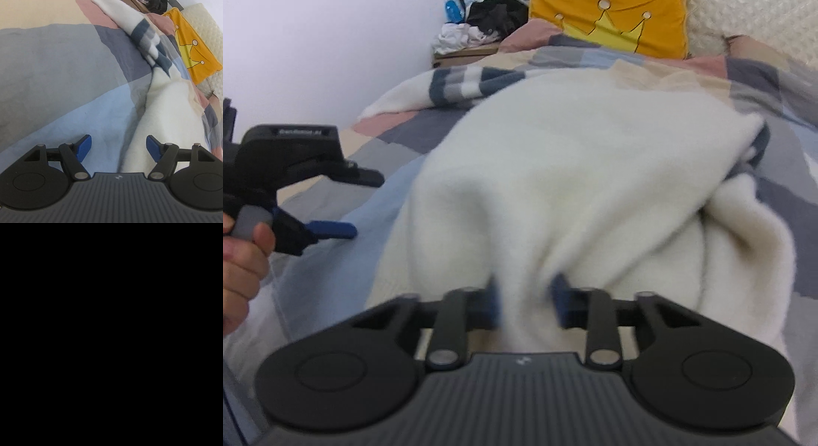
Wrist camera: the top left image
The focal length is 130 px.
- What's the distance from my viewpoint to the bedspread at (51, 82)?
- 165 mm.
- Which one's nearer, the spot at (136, 78) or the spot at (183, 20)?
- The spot at (136, 78).
- Which of these two is further from the camera: the spot at (44, 40), the spot at (215, 68)?
- The spot at (215, 68).
- is the spot at (74, 68) nearer to camera compared to the spot at (84, 36)
- Yep.
- Find the distance between the spot at (61, 122) and the camera.
- 159 mm.
- How far is it from the bedspread at (51, 82) over to the spot at (74, 68)?
- 51 mm.
